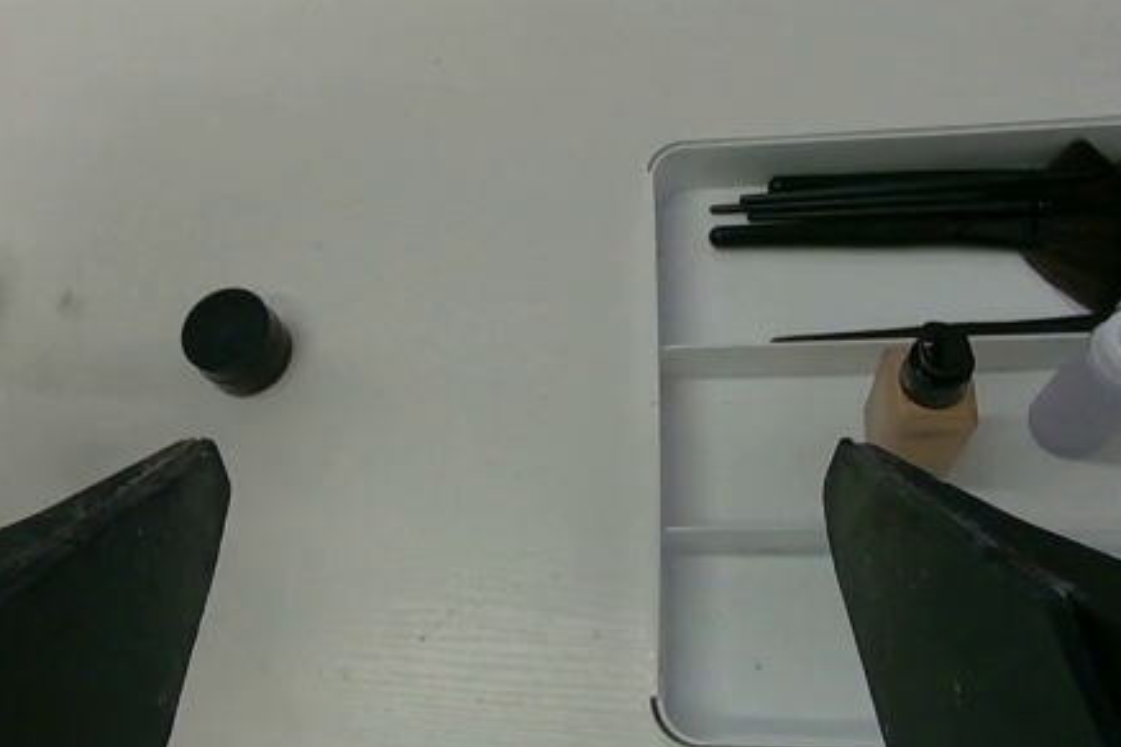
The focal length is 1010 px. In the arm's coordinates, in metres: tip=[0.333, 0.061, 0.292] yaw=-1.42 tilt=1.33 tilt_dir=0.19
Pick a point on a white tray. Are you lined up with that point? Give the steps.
White tray: pixel (758, 656)
Going straight down, the gripper lands at: (642, 698)
Gap right in the picture ≈ 0.048 m
Gap up in the picture ≈ 0.015 m
Picture right, in the arm's axes = (cos(yaw), sin(yaw)) = (cos(-1.42), sin(-1.42)) = (0.150, -0.989)
Picture up, in the arm's axes = (-sin(yaw), cos(yaw)) = (0.989, 0.150)
Move = gap right × picture right + gap up × picture up = 0.048 × (0.150, -0.989) + 0.015 × (0.989, 0.150) = (0.022, -0.045) m
Target = tip + move = (0.333, 0.061) + (0.022, -0.045) = (0.355, 0.016) m
Length of the move = √(0.022² + (-0.045)²) = 0.050 m
Lined up (within 0.02 m)? 0.050 ≥ 0.02, so no
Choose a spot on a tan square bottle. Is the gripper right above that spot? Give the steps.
Tan square bottle: pixel (922, 397)
Going straight down, the gripper lands at: (642, 698)
Gap right in the picture ≈ 0.110 m
Gap up in the picture ≈ 0.091 m
Picture right, in the arm's axes = (cos(yaw), sin(yaw)) = (cos(-1.42), sin(-1.42)) = (0.150, -0.989)
Picture up, in the arm's axes = (-sin(yaw), cos(yaw)) = (0.989, 0.150)
Move = gap right × picture right + gap up × picture up = 0.110 × (0.150, -0.989) + 0.091 × (0.989, 0.150) = (0.106, -0.095) m
Target = tip + move = (0.333, 0.061) + (0.106, -0.095) = (0.439, -0.034) m
Length of the move = √(0.106² + (-0.095)²) = 0.142 m
Lined up (within 0.02 m)? 0.142 ≥ 0.02, so no
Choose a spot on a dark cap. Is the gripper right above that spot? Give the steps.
Dark cap: pixel (239, 346)
Going straight down, the gripper lands at: (642, 698)
Gap right in the picture ≈ -0.179 m
Gap up in the picture ≈ 0.156 m
Picture right, in the arm's axes = (cos(yaw), sin(yaw)) = (cos(-1.42), sin(-1.42)) = (0.150, -0.989)
Picture up, in the arm's axes = (-sin(yaw), cos(yaw)) = (0.989, 0.150)
Move = gap right × picture right + gap up × picture up = -0.179 × (0.150, -0.989) + 0.156 × (0.989, 0.150) = (0.127, 0.200) m
Target = tip + move = (0.333, 0.061) + (0.127, 0.200) = (0.460, 0.261) m
Length of the move = √(0.127² + 0.200²) = 0.237 m
Lined up (within 0.02 m)? 0.237 ≥ 0.02, so no
